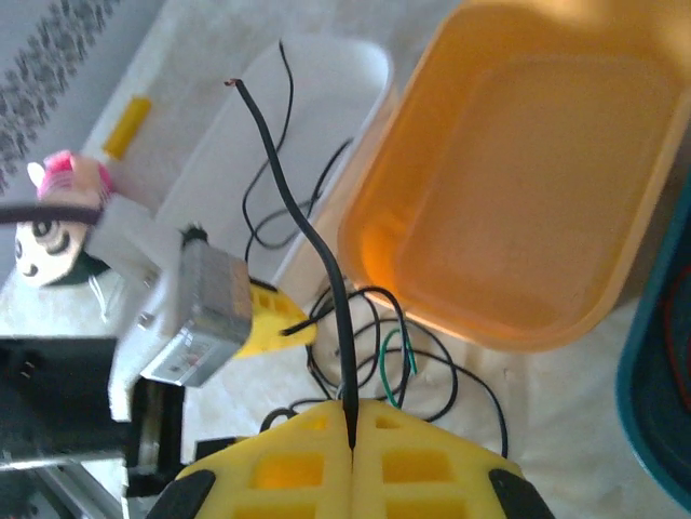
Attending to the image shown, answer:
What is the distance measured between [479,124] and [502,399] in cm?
20.6

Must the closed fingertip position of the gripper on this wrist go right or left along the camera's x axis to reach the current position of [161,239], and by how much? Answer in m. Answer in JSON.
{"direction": "left", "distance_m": 0.069}

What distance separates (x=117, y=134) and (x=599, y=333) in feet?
1.970

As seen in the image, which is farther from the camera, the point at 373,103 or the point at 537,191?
the point at 373,103

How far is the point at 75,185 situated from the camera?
1.554ft

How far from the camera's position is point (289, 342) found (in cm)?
26.9

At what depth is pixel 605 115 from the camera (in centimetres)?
28.9

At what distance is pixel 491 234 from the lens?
0.974ft

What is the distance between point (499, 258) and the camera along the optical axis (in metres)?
0.288

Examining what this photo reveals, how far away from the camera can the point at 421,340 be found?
296 mm

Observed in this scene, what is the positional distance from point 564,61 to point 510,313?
19.8 centimetres

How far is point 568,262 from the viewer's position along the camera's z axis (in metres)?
0.267

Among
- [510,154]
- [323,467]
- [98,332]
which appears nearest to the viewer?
[323,467]

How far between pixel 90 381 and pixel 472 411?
211 mm

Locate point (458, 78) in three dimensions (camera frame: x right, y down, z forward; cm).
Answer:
(8.7, -14.3, 32.7)

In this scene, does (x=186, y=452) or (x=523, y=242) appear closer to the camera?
(x=523, y=242)

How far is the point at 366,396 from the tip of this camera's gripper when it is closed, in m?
0.215

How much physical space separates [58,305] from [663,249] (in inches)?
23.30

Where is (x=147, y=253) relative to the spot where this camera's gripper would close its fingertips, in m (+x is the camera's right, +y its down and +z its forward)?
(-0.073, -0.039, 0.061)

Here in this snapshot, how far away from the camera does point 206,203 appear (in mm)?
403

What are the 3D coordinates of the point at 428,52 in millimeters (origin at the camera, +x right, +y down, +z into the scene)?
(58, -150, 299)

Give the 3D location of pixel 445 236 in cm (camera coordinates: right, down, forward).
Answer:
(7.3, -2.0, 31.2)

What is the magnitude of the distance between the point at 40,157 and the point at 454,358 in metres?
0.693

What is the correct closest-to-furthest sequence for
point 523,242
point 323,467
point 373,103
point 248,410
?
point 323,467 → point 523,242 → point 248,410 → point 373,103

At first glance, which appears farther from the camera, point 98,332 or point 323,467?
point 98,332

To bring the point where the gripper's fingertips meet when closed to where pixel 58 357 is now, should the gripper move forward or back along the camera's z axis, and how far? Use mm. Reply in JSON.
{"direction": "forward", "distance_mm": 91}

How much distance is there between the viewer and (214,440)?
7.67 inches
